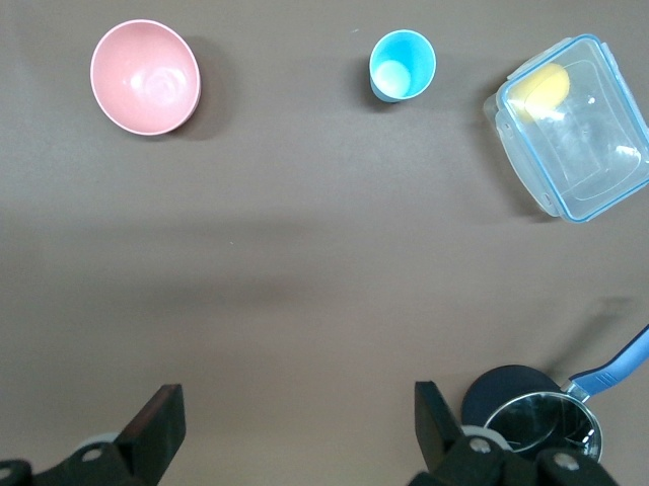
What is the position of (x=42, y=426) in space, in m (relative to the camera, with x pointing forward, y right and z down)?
(0.620, -0.454, 0.291)

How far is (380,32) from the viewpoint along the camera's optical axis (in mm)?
519

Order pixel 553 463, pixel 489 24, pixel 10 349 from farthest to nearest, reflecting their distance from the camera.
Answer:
pixel 10 349 > pixel 489 24 > pixel 553 463

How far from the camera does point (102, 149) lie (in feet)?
1.79

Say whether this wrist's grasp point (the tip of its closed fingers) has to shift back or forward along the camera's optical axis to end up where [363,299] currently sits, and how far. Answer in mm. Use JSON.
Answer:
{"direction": "forward", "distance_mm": 419}

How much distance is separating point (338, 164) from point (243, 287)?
0.738ft

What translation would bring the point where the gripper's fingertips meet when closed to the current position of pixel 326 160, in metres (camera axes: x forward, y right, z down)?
(0.384, 0.010, -0.177)

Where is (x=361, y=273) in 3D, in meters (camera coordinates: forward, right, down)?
(0.576, 0.051, 0.043)

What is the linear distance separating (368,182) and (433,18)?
231 millimetres

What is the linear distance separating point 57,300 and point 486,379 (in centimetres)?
65.7

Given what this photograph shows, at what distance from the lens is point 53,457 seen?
2.065 feet

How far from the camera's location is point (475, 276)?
0.58 m

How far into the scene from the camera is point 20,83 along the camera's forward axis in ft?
1.74

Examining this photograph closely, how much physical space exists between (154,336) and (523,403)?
21.70 inches

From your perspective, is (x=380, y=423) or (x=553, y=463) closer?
(x=553, y=463)

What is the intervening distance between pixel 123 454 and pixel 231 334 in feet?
1.63

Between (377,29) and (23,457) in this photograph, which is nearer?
(377,29)

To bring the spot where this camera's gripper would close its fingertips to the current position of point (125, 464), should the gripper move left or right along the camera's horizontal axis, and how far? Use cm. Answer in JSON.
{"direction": "left", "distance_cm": 4.4}

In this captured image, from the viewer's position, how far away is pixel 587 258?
57.1 cm

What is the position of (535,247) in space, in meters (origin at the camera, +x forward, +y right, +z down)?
(0.569, 0.305, 0.004)

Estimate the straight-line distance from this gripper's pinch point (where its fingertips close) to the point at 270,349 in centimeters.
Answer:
45.1

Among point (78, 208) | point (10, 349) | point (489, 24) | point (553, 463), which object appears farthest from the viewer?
point (10, 349)

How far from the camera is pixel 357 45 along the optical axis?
0.52m

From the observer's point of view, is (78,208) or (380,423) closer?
(78,208)

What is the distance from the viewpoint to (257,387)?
0.61 metres

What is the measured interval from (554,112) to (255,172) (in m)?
0.39

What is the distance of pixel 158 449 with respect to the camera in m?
0.13
